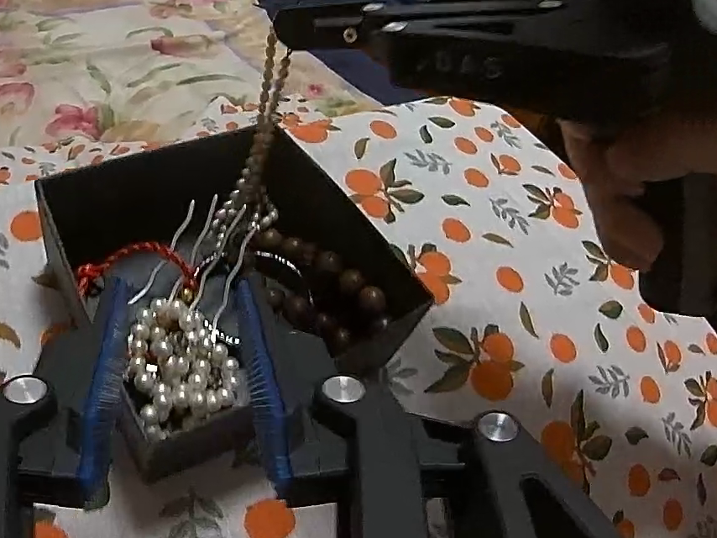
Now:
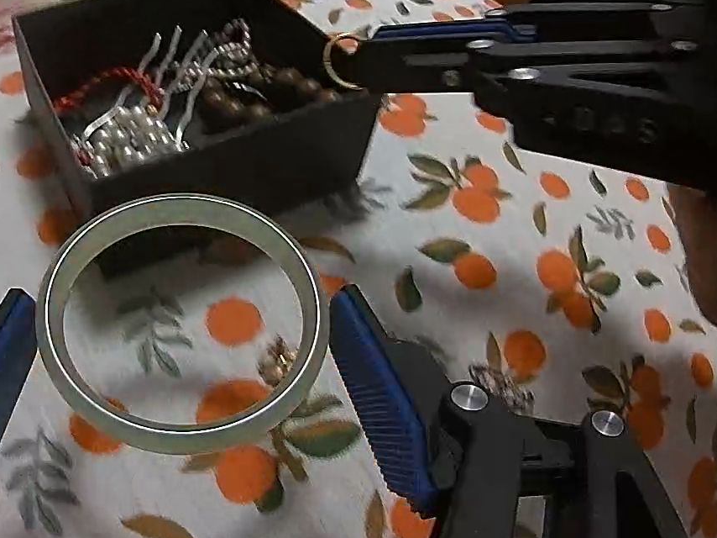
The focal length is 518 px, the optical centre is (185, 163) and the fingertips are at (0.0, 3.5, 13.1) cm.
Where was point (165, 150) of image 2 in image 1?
[205, 352]
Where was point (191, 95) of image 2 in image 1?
[227, 279]
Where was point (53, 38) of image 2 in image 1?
[78, 204]
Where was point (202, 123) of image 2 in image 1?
[238, 307]
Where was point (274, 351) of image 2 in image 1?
out of view
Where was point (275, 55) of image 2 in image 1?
[316, 235]
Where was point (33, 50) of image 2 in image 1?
[54, 212]
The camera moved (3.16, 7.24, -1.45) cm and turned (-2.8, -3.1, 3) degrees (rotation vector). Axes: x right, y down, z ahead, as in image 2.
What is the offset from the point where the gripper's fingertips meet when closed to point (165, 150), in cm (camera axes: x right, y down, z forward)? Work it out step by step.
In image 1: (205, 352)
Lens distortion: small
Corrected for the turn = (205, 352) rotated by (2.8, 3.1, -3) degrees = (242, 322)
Parallax in y = 322 − 150 = 172 px
Pixels from centre = 322 − 163 = 159 px
Depth = (focal length × move down − pixels from centre × move ahead) ÷ parallax = (518 × 7.24 − 159 × (-1.45)) ÷ 172 = (3750.32 − (-230.55)) ÷ 172 = 3980.87 ÷ 172 = 23.1 cm
Right of the camera = (x − centre x) × depth ÷ focal length = (165 − 185) × 23.1 ÷ 518 = -0.9 cm
Down from the camera = (y − centre y) × depth ÷ focal length = (150 − 163) × 23.1 ÷ 518 = -0.6 cm
Offset = (right, down, depth) − fingertips = (-0.9, -0.6, 23.1) − (0.0, 3.5, 13.1) = (-0.9, -4.1, 10.0) cm
Between the fingers? no
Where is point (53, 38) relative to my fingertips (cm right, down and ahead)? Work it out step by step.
In image 1: (78, 204)
Lens distortion: small
Corrected for the turn = (78, 204) rotated by (2.8, 3.1, -3) degrees = (109, 183)
Parallax in y = 183 − 38 = 145 px
Pixels from centre = 183 − 163 = 20 px
Depth = (focal length × move down − pixels from centre × move ahead) ÷ parallax = (518 × 7.24 − 20 × (-1.45)) ÷ 145 = (3750.32 − (-29)) ÷ 145 = 3779.32 ÷ 145 = 26.1 cm
Right of the camera ≈ -6.9 cm
Down from the camera ≈ -6.6 cm
Offset = (right, down, depth) − fingertips = (-6.9, -6.6, 26.1) − (0.0, 3.5, 13.1) = (-6.9, -10.1, 13.0) cm
Between the fingers? no
